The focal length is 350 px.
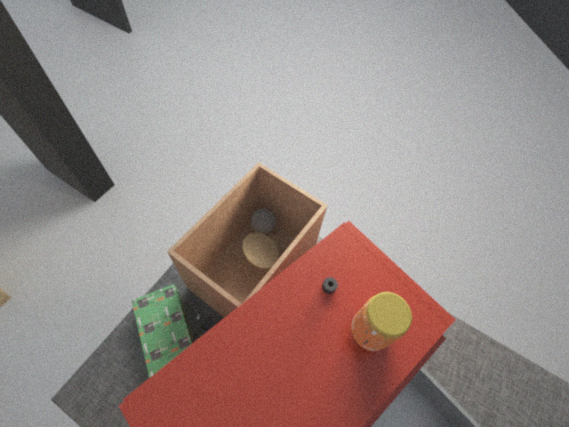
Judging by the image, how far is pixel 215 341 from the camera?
551mm

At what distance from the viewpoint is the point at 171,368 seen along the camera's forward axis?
52.7 centimetres

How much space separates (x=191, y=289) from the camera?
0.871 metres

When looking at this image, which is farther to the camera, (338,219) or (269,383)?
(338,219)

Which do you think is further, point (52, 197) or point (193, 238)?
point (52, 197)

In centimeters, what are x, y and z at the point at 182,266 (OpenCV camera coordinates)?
(-21.0, 10.9, 71.7)

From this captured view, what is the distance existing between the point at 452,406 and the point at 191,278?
1.957ft

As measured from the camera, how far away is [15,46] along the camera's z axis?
121.5 centimetres

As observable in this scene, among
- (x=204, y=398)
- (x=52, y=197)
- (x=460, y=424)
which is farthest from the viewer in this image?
(x=52, y=197)

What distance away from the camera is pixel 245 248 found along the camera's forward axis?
34.42 inches

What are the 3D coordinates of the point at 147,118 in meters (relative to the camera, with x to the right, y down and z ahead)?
(-0.894, -0.617, 2.264)

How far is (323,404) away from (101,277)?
1525mm

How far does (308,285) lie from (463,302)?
145.3 cm

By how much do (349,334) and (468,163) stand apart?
2035 millimetres

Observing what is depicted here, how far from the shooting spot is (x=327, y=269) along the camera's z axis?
2.047 feet

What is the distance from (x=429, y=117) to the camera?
241.5 cm

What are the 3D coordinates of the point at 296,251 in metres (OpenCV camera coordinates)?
(0.027, 0.085, 0.778)

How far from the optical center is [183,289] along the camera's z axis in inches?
35.18

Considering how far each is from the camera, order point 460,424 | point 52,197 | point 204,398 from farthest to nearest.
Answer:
point 52,197, point 460,424, point 204,398

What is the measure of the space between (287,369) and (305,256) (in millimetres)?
193

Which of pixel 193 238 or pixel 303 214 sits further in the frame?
pixel 303 214

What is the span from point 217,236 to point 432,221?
150.8 centimetres

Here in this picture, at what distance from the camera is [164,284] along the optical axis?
0.898m
